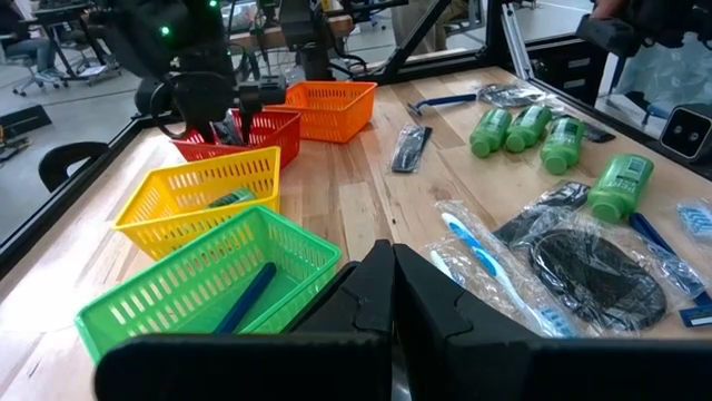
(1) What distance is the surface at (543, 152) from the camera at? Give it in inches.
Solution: 17.3in
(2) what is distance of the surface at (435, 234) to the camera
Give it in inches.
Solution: 15.1in
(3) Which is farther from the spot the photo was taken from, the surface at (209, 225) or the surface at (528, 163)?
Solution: The surface at (528, 163)
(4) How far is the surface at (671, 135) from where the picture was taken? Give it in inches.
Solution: 16.5in
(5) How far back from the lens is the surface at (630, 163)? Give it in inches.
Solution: 14.8in
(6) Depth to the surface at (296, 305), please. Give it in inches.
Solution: 10.0in
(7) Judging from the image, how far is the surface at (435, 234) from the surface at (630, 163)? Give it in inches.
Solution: 8.6in
